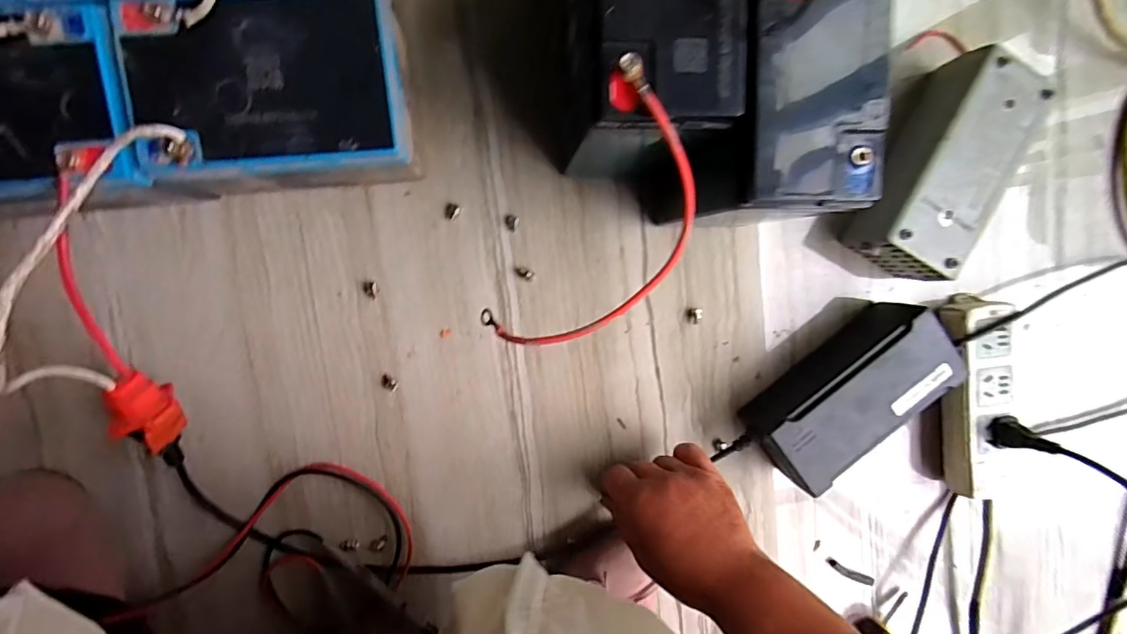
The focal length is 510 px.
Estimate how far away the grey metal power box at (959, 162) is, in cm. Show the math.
Endpoints: (1008, 50), (889, 273)
Actual span ≈ 21.0 cm
Span in pixels = √((1008 − 889)² + (273 − 50)²) = 253 px
Distance = focal length × actual span / span in pixels = 510 × 21.0 / 253 = 42.3 cm
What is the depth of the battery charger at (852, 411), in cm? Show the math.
Endpoints: (771, 460), (942, 323)
Actual span ≈ 18.6 cm
Span in pixels = √((942 − 771)² + (460 − 323)²) = 219 px
Distance = focal length × actual span / span in pixels = 510 × 18.6 / 219 = 43.3 cm
